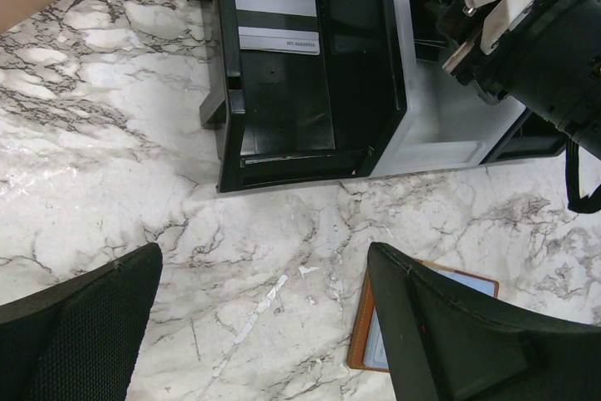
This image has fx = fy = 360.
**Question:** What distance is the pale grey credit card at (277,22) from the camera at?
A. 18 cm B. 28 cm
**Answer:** B

